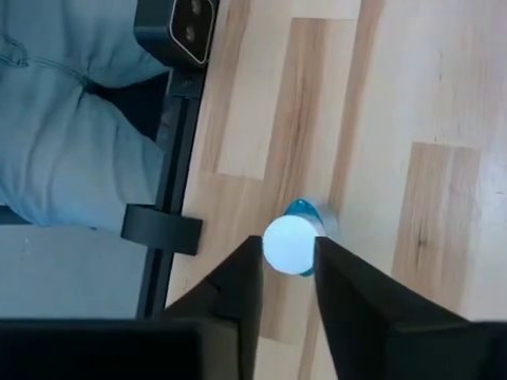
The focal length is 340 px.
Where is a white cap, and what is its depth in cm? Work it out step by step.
Pixel: (292, 232)
Opposite edges: (280, 271), (300, 217)
Size in the image = sqrt((300 - 280)^2 + (271 - 217)^2) = 58 px
True size ≈ 2.2 cm
Distance from the camera = focal length * true size / size in the image = 340 * 2.2 / 58 = 12.9 cm
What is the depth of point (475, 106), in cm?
19.6
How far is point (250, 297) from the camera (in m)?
0.072
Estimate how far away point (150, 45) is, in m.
0.200
